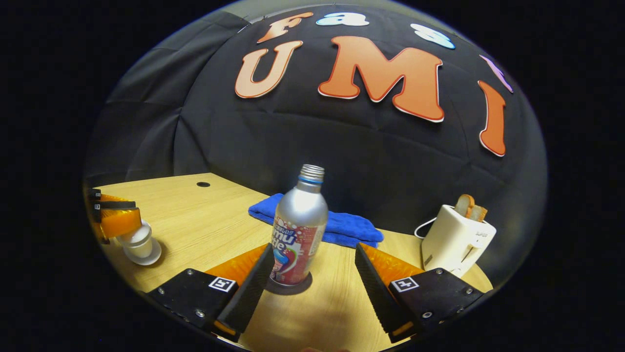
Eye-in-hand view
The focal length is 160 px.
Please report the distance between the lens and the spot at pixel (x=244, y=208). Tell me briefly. Roughly 398 millimetres.
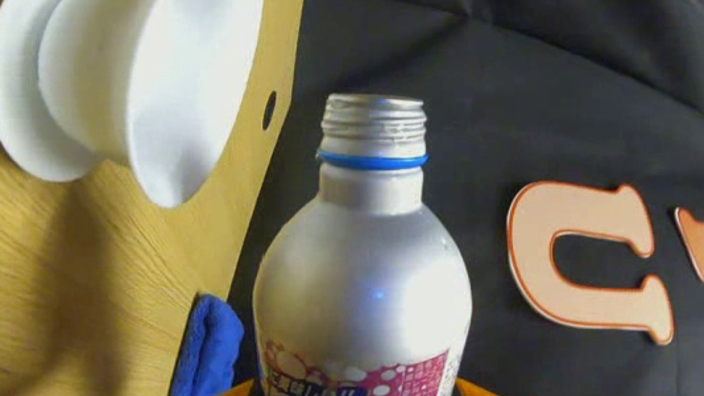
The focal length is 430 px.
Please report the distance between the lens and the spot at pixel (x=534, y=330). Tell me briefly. Roughly 476 millimetres.
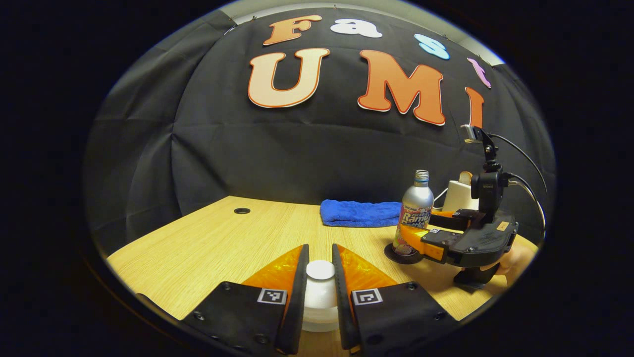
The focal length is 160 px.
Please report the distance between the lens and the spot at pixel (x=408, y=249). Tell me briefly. Roughly 269 millimetres.
